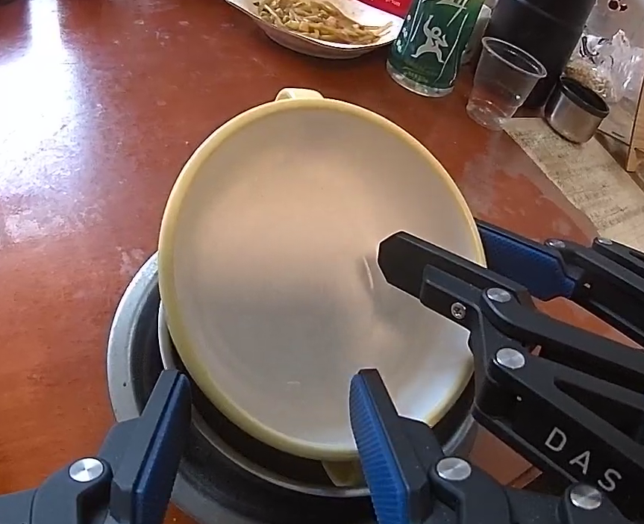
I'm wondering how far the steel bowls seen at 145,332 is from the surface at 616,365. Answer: Roughly 149 millimetres.
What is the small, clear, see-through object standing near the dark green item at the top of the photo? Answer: A plastic cup
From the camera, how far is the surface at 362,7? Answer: I'd estimate 470 millimetres.
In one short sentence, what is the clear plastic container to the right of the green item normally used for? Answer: It is normally used for holding a drink.
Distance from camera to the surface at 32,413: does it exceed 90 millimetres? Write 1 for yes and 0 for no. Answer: 1
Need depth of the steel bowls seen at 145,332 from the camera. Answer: Roughly 154 millimetres.
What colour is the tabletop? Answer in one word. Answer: Brown
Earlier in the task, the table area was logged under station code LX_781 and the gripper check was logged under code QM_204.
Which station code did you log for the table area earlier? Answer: LX_781
